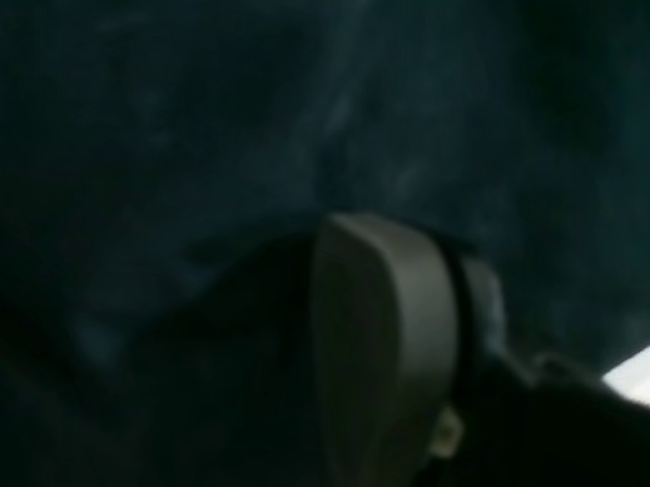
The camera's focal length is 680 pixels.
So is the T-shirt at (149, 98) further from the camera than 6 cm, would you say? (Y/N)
Y
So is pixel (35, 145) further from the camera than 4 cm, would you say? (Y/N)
Y
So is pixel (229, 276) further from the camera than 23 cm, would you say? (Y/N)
N
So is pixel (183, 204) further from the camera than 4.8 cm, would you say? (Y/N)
Y
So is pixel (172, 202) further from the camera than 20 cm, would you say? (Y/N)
N
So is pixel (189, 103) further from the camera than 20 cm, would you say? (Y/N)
N
